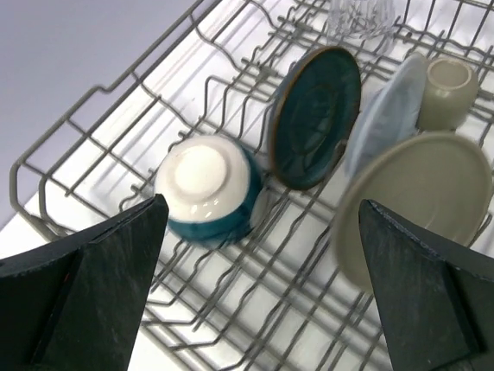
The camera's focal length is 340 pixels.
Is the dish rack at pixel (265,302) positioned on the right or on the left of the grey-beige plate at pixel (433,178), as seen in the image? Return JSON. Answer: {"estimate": "left"}
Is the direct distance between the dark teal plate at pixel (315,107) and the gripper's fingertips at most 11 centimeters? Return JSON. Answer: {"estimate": false}
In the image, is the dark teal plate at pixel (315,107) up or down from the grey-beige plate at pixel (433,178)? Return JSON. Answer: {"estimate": "up"}
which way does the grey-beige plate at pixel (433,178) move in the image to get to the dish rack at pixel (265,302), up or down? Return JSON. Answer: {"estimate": "down"}
